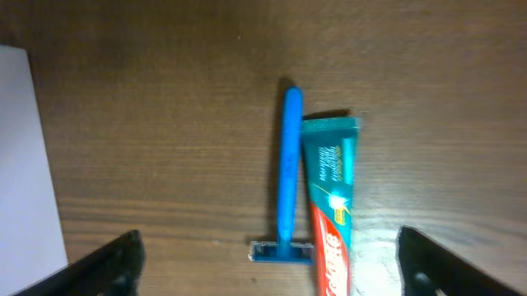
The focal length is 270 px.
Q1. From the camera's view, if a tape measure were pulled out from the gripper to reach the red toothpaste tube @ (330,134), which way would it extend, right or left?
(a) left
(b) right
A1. b

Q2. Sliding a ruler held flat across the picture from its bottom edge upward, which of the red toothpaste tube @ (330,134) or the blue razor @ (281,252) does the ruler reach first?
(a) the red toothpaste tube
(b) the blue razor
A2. b

